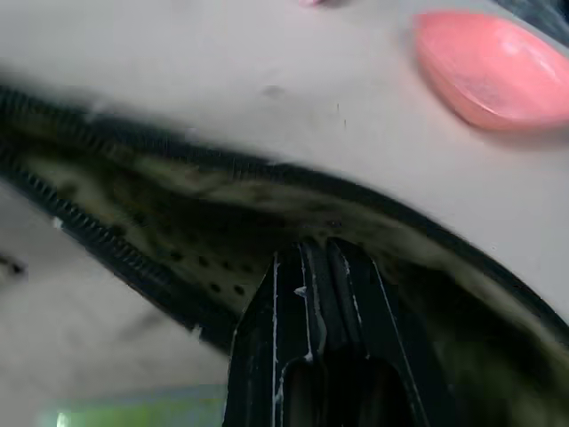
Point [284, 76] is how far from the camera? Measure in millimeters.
261
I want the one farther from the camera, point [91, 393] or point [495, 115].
point [495, 115]
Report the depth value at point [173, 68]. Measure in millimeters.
239
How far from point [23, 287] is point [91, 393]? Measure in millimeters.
53
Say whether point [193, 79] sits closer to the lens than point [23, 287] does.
No
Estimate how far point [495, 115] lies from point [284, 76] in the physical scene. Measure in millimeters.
152
